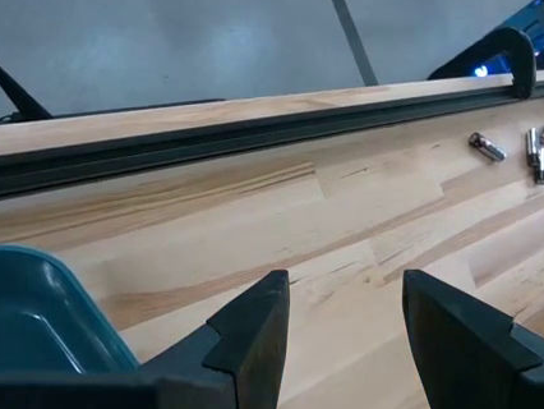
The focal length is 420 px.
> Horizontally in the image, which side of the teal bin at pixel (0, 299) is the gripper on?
right
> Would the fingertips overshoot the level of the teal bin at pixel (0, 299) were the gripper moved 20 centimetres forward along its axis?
yes
